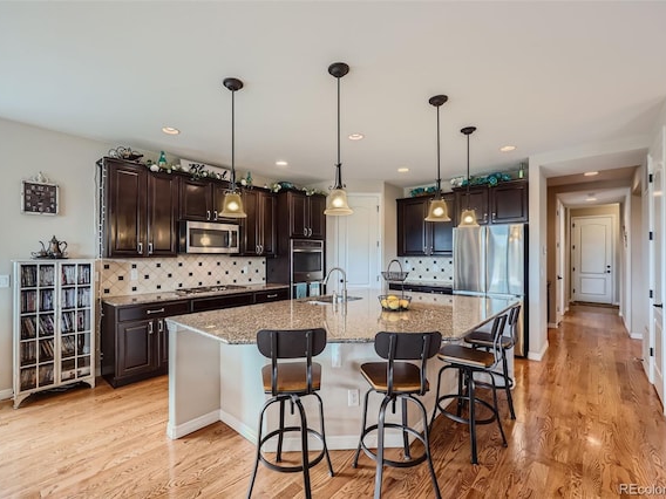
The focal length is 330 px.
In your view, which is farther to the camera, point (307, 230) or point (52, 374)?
point (307, 230)

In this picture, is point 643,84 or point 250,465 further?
point 643,84

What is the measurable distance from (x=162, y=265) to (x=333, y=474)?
314cm

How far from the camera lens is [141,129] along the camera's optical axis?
10.4 ft

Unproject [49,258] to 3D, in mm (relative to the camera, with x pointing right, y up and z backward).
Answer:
(-2726, -84, -3067)

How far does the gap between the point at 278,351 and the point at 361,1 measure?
1797 mm

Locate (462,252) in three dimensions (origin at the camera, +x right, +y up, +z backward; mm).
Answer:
(1844, -42, -4806)

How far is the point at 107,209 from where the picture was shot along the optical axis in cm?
332

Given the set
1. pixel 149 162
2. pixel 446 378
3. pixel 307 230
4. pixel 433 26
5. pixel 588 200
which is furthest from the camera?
pixel 588 200

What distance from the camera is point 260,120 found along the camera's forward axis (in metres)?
3.01

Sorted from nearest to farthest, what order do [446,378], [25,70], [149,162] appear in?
[25,70] < [446,378] < [149,162]

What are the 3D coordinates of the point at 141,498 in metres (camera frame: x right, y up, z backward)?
(-1.06, -1.38, -1.78)

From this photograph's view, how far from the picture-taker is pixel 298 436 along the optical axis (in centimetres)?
226

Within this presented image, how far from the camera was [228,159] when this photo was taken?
4.26 metres

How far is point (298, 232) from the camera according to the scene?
16.4ft

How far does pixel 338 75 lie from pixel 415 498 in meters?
2.61

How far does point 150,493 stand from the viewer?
1.82m

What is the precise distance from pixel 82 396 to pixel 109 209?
1.83 m

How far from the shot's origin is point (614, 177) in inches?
205

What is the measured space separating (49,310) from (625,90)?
517 centimetres

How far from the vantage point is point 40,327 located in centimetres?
295

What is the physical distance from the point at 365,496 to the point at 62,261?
3215mm
